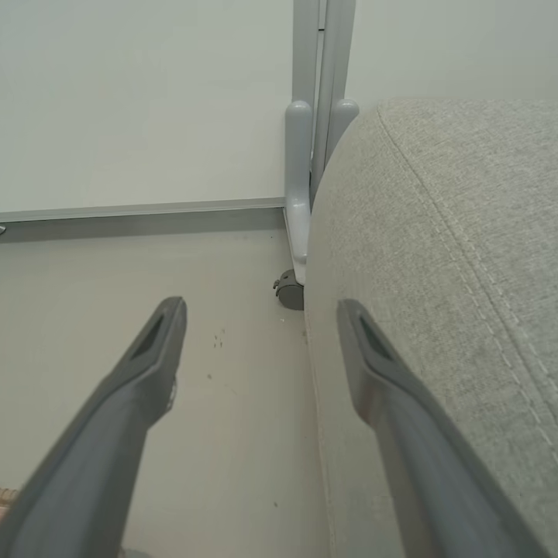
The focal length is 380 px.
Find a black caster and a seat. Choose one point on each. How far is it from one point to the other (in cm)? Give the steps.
Black caster: at (287, 291), depth ≈ 55.0 cm
Seat: at (526, 271), depth ≈ 13.9 cm
Offset in the image plane ≈ 5.0 cm
Depth offset = 55.0 − 13.9 = 41.1 cm
Distance = √(offset in the image plane² + depth offset²) = √(5.0² + 41.1²) = 41.4 cm
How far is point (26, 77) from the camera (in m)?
0.514
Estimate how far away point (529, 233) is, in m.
0.148
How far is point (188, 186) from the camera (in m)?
0.636
